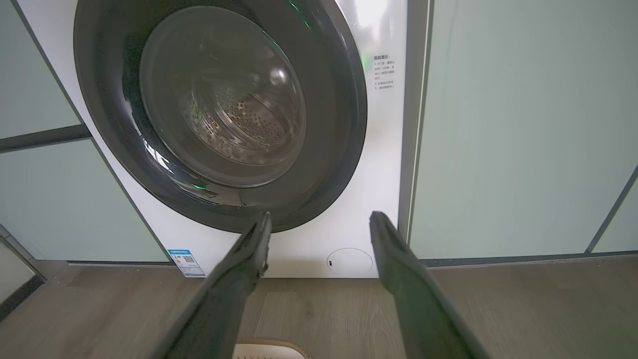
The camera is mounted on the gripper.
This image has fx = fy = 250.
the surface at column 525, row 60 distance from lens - 344 mm
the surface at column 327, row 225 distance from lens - 534 mm
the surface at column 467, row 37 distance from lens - 340 mm
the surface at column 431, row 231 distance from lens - 526 mm
